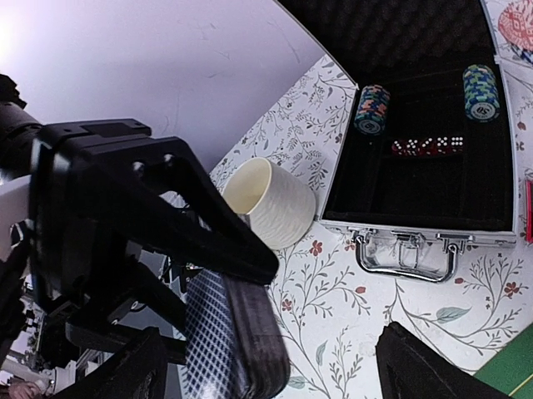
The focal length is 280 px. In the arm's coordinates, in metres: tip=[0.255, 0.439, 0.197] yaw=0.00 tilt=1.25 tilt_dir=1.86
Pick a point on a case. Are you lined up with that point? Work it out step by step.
Case: at (404, 204)
Spot straight below the gripper: (271, 342)
Gap right in the image ~ 0.036 m
Gap up in the image ~ 0.143 m
Image right, in the arm's axes = (cos(yaw), sin(yaw)) = (cos(0.00), sin(0.00)) = (1.000, 0.000)
Image up, in the arm's axes = (-sin(yaw), cos(yaw)) = (0.000, 1.000)
Move = gap right * image right + gap up * image up = 0.036 * (1.000, 0.000) + 0.143 * (0.000, 1.000) = (0.036, 0.143) m
Target = tip + move = (0.255, 0.439) + (0.036, 0.143) = (0.291, 0.582) m
Distance to move = sqrt(0.036**2 + 0.143**2) = 0.147 m
Lined up (within 0.02 m)? 0.147 >= 0.02, so no
